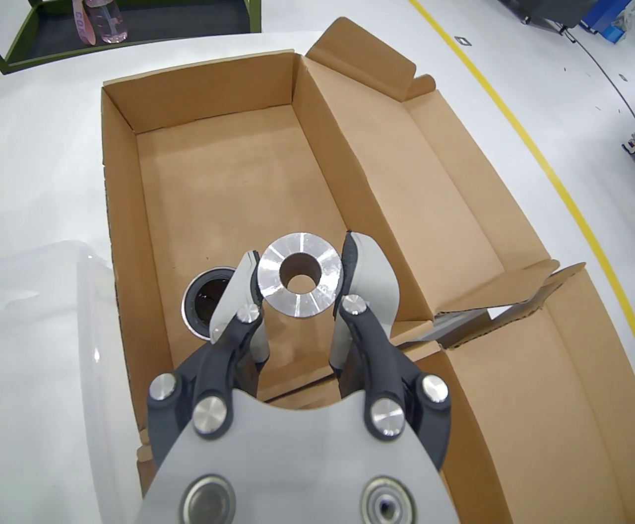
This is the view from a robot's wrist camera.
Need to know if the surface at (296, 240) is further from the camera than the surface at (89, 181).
no
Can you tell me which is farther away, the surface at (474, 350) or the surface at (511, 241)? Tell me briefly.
The surface at (511, 241) is the farther one.
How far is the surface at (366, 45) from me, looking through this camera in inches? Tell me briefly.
10.8 inches or so.
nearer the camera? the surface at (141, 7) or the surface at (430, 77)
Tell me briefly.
The closer one is the surface at (430, 77).
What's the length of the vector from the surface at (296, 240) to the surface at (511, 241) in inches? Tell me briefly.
Somewhere around 12.8 inches.
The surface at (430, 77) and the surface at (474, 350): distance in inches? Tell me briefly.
roughly 15.3 inches
